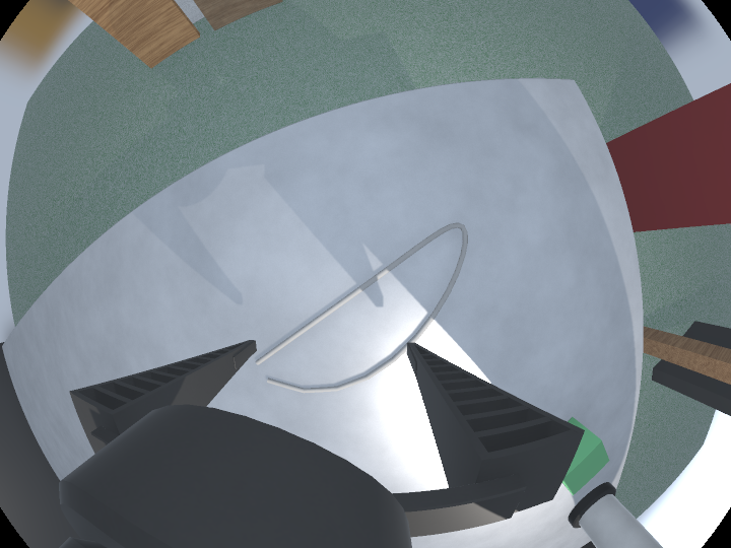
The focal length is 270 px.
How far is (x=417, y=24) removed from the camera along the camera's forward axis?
1.013 m

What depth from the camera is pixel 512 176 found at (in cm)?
19.1

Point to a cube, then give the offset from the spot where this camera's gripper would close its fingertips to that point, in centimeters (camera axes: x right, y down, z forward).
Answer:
(585,460), offset (22.7, 12.5, -1.8)

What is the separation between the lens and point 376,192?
0.194m

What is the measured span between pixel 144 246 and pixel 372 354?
0.777 ft

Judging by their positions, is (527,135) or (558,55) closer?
(527,135)

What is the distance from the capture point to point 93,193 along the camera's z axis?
109.0 cm

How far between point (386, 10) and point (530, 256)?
169.4cm

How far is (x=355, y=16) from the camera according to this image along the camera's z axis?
101.7 centimetres

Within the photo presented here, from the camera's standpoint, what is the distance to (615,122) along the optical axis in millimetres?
1003

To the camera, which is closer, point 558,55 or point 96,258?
point 96,258

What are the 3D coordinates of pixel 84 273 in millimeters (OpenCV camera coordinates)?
(-347, -1, 204)

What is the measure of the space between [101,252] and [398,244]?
0.326m

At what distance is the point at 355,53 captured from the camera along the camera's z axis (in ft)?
3.382

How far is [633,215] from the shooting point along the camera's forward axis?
874 millimetres

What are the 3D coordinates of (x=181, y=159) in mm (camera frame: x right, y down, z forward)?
(-943, -585, 1071)

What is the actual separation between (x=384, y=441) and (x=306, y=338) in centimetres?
11.5
